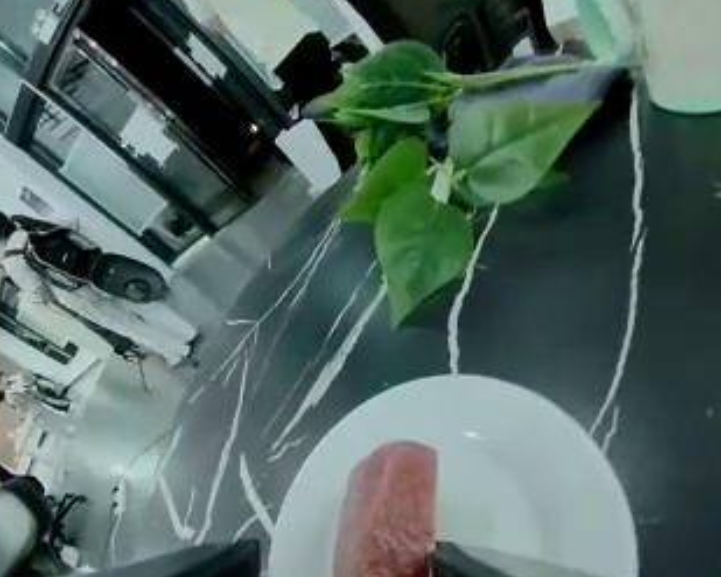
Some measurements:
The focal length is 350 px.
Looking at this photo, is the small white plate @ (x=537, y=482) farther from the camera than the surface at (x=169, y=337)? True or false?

False

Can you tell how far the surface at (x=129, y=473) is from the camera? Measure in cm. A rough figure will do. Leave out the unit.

189

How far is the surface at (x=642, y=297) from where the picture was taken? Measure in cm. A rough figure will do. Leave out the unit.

14

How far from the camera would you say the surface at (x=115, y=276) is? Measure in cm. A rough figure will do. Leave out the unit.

183

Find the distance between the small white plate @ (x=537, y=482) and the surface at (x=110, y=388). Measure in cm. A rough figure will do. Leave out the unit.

432

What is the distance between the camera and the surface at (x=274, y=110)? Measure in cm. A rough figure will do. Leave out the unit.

314

